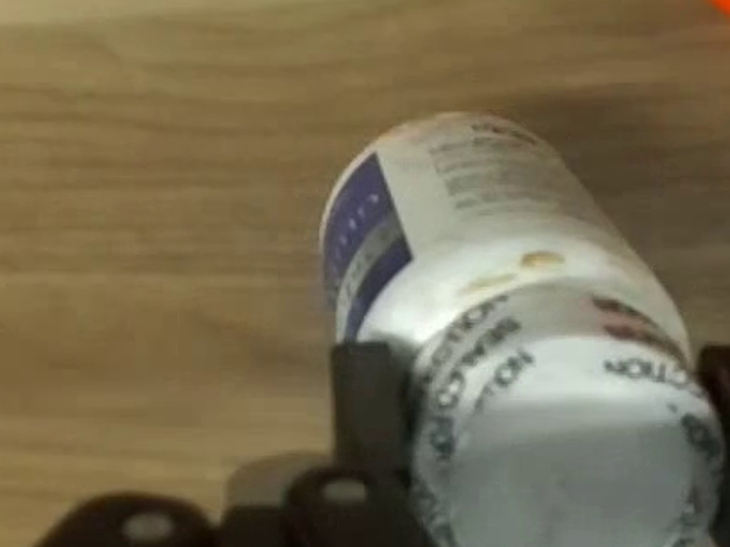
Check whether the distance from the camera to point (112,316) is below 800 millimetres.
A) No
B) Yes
B)
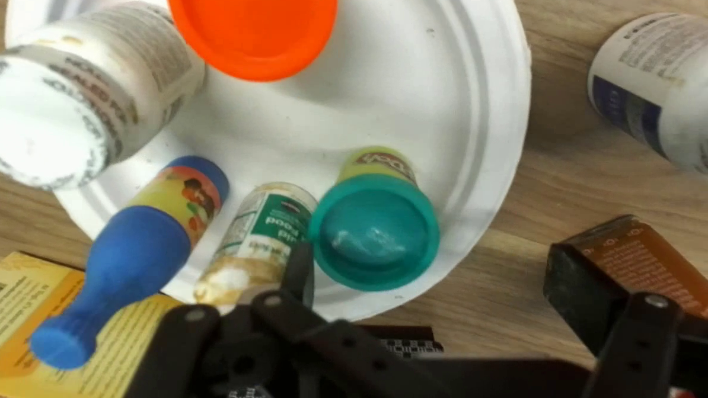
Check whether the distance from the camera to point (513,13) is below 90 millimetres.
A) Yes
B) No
B)
